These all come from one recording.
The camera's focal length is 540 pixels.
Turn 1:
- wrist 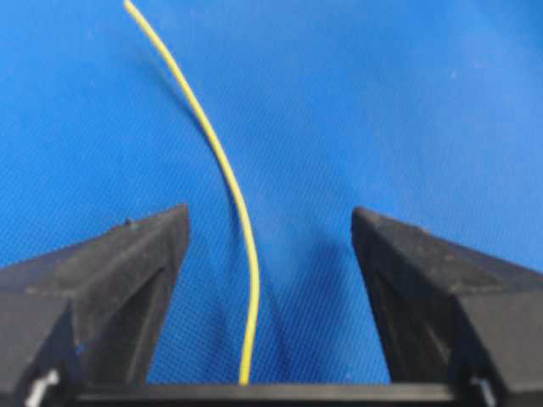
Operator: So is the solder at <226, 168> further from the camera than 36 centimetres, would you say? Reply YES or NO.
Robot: NO
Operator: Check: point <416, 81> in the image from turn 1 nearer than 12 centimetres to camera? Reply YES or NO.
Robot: NO
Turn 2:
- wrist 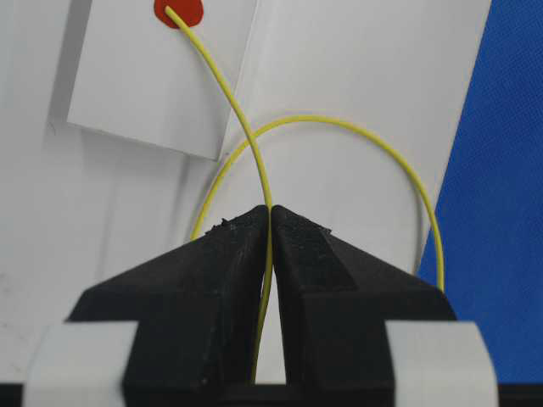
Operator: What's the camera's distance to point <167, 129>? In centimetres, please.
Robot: Around 18.7 centimetres.
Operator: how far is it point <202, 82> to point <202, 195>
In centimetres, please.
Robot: That's roughly 4.5 centimetres.
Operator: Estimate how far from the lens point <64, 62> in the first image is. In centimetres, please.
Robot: Its depth is about 17.8 centimetres.
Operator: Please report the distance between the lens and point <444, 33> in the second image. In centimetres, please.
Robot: Maybe 20.7 centimetres.
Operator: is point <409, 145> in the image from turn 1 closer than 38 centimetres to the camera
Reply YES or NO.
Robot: YES
